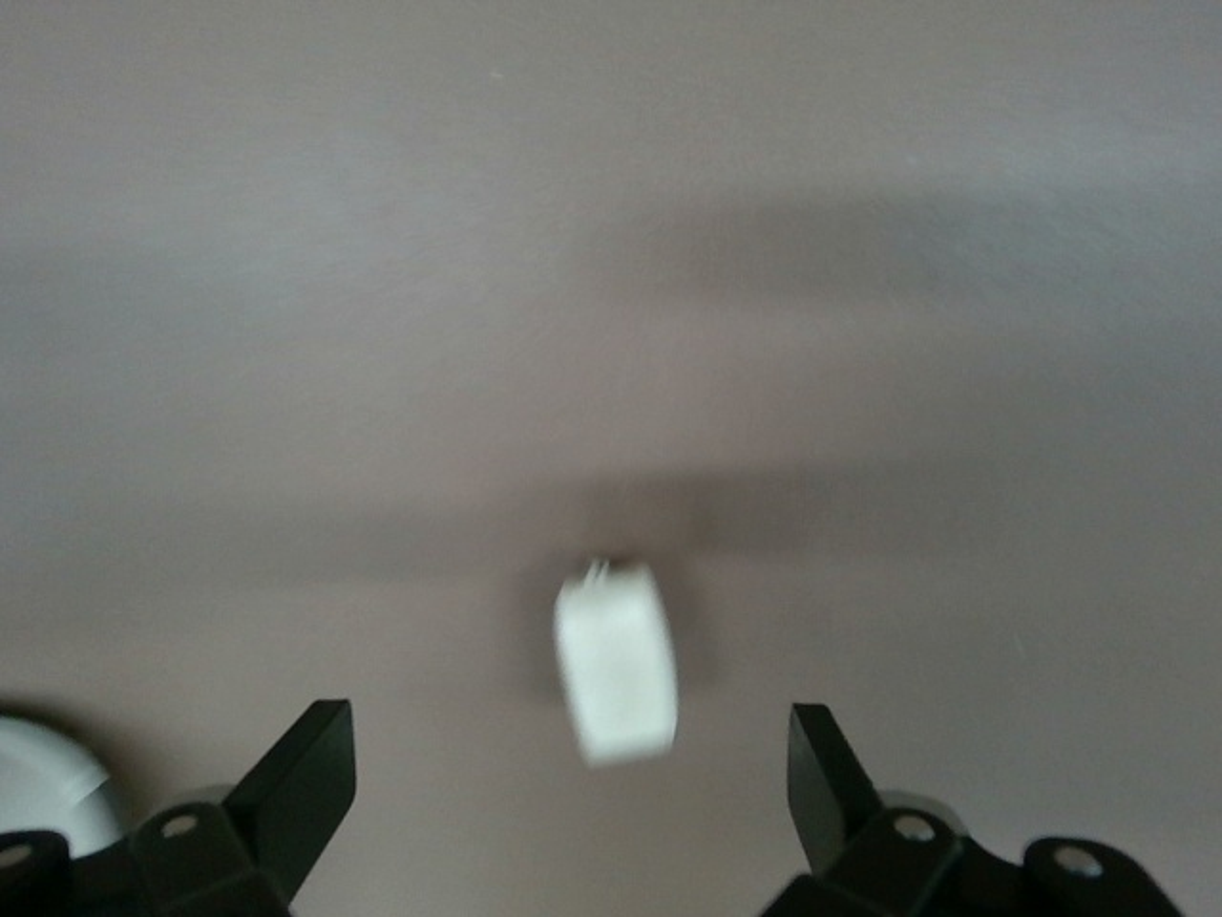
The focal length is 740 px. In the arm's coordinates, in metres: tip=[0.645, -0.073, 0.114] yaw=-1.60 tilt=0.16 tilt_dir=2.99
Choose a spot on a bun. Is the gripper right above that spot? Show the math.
Bun: pixel (617, 660)
Where the gripper would land: (596, 548)
Gap right in the picture ≈ 0.008 m
Gap up in the picture ≈ -0.030 m
Picture right, in the arm's axes = (cos(yaw), sin(yaw)) = (cos(-1.60), sin(-1.60)) = (-0.029, -1.000)
Picture up, in the arm's axes = (-sin(yaw), cos(yaw)) = (1.000, -0.029)
Move = gap right * picture right + gap up * picture up = 0.008 * (-0.029, -1.000) + (-0.030) * (1.000, -0.029) = (-0.030, -0.007) m
Goal = tip + move = (0.645, -0.073) + (-0.030, -0.007) = (0.615, -0.080) m
Length of the move = sqrt((-0.030)^2 + (-0.007)^2) = 0.031 m
Lined up (within 0.02 m)? 0.031 >= 0.02, so no
